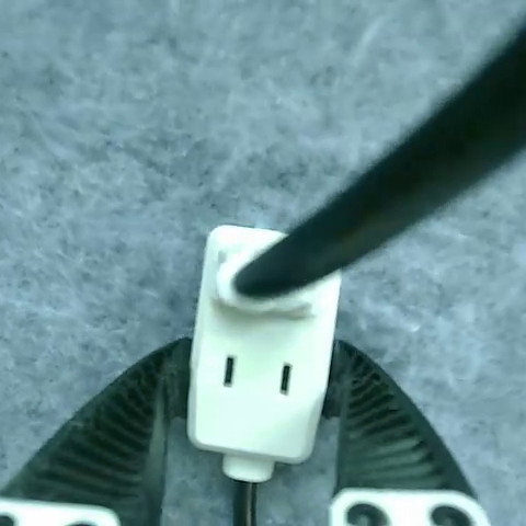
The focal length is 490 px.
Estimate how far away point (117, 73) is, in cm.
12.5
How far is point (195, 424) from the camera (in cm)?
10.4
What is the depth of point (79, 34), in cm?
12.7
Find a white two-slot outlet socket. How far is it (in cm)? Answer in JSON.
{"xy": [260, 364], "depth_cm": 10.2}
